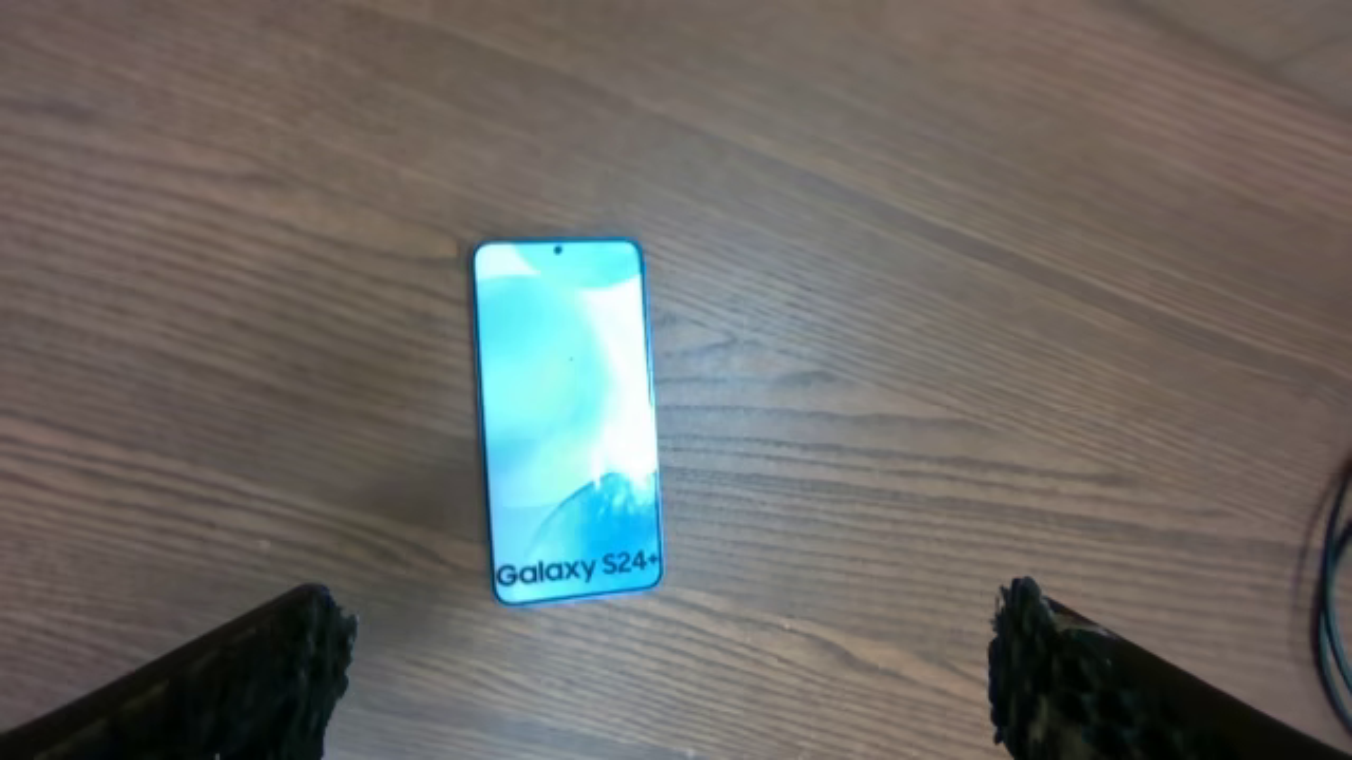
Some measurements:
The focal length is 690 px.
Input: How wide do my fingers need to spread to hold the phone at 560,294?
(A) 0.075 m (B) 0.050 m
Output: A
